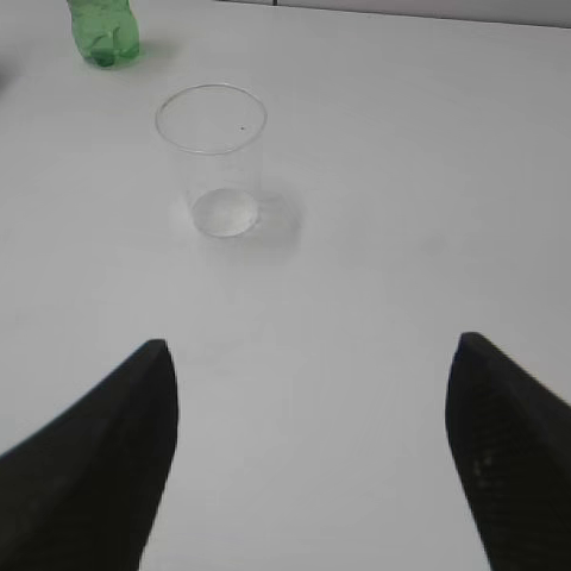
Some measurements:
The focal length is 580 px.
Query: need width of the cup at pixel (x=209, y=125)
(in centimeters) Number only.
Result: 6.2
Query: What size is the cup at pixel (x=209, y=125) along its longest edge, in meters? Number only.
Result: 0.108
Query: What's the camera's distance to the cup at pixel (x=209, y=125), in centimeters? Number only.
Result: 43.6
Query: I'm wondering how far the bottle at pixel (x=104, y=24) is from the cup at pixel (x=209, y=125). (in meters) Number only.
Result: 0.198
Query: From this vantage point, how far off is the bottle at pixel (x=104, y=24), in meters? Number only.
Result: 0.543
